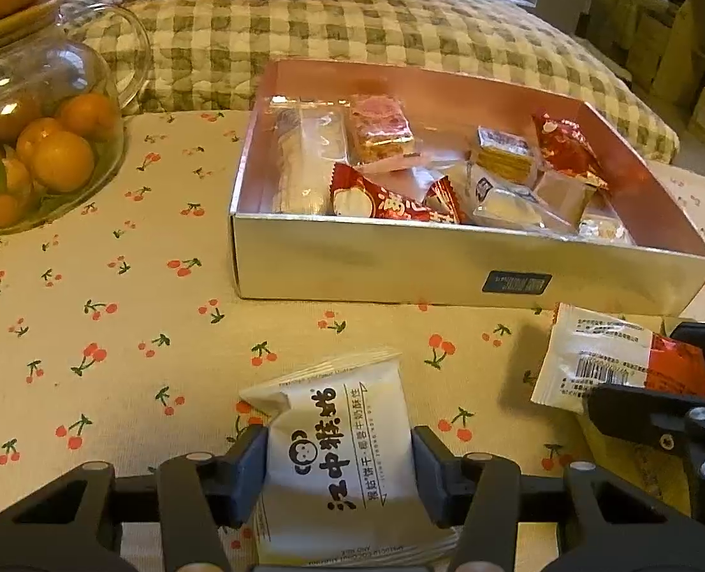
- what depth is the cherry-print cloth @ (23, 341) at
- 16.1 cm
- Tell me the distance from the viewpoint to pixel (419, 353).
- 17.7 cm
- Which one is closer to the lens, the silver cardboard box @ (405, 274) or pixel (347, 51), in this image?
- The silver cardboard box @ (405, 274)
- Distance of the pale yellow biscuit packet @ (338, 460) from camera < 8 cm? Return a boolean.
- False
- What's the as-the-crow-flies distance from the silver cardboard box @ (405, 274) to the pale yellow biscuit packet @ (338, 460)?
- 7.9 cm
